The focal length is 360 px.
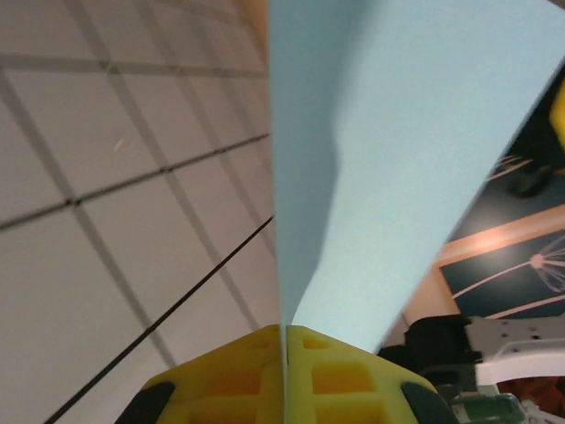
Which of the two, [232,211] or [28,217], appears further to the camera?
[232,211]

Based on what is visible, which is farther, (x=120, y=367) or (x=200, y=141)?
(x=200, y=141)

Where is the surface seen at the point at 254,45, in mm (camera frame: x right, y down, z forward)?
(-51, -301, 649)

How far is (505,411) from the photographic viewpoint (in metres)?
0.75

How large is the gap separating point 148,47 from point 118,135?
13.6 centimetres

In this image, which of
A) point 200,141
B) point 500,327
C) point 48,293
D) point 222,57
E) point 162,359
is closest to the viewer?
point 48,293

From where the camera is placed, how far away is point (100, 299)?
0.23 m

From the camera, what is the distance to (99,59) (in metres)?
0.30

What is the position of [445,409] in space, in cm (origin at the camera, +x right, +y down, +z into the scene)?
(2.6, 3.1, 5.7)

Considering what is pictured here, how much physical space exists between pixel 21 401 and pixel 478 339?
17.05 inches

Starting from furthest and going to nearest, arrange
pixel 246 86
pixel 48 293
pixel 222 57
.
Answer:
pixel 246 86
pixel 222 57
pixel 48 293

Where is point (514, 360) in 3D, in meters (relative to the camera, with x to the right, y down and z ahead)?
(0.249, 0.160, 0.388)

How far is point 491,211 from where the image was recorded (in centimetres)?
66.8

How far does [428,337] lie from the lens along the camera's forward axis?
17.41 inches

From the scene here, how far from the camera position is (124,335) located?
0.758 ft

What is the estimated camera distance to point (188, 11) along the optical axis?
48.1cm

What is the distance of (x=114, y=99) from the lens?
303mm

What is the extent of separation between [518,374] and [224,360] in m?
0.45

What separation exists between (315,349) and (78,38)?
0.33m

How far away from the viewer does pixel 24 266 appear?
0.20 meters

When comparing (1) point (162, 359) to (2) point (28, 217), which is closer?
(2) point (28, 217)

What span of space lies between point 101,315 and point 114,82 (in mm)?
201

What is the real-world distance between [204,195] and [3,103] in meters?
0.18
